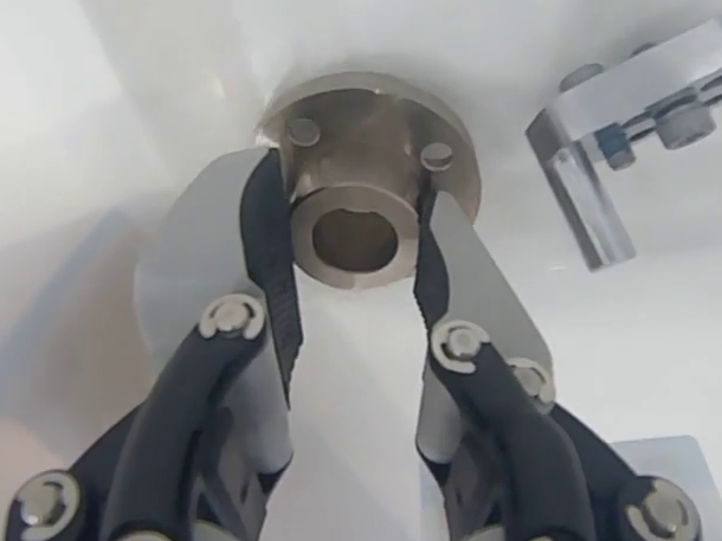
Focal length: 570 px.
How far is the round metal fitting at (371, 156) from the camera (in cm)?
13.1
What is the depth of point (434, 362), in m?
0.089
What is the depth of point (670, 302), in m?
0.162
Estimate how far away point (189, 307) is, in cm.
10.0
